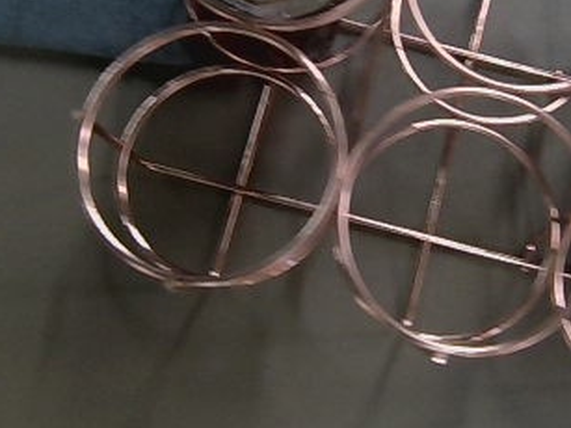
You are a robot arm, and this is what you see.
Input: What's the length of the vector from the point at (302, 147) to the point at (434, 218), in cm? Leave out the unit.
Output: 6.9
Input: Depth to the point at (253, 21), please. I need it in cm. Leave out the unit.
Output: 32.9
Input: What depth would a depth sensor at the camera report for the point at (343, 272), in cm? Leave out the unit.
Output: 39.0
Input: What distance separates the point at (434, 218) from the camera, in cm? Leave out the unit.
Output: 39.3
